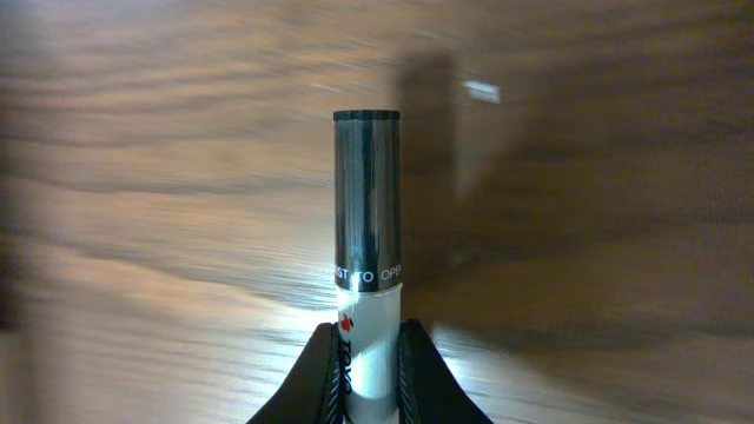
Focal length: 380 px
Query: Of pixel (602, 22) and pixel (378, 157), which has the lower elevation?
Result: pixel (602, 22)
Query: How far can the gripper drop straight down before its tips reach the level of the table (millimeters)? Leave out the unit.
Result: 16
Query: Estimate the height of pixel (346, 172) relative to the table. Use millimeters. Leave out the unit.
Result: 27
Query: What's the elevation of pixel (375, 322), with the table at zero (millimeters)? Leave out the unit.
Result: 27
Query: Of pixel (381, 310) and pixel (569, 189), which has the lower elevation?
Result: pixel (569, 189)
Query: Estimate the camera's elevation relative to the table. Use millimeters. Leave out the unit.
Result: 101
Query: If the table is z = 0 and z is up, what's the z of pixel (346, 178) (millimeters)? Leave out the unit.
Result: 27
